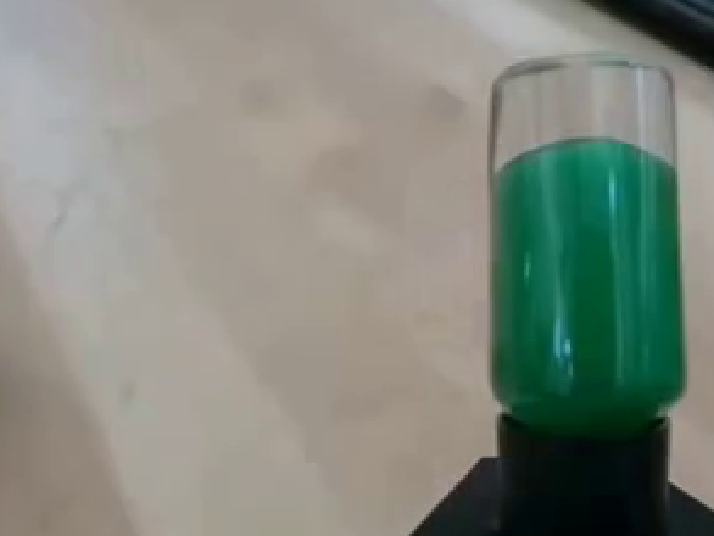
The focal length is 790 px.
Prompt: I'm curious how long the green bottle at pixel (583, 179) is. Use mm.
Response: Around 36 millimeters, longest side.

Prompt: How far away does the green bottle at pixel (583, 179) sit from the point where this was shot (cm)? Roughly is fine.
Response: It's about 7 centimeters away.

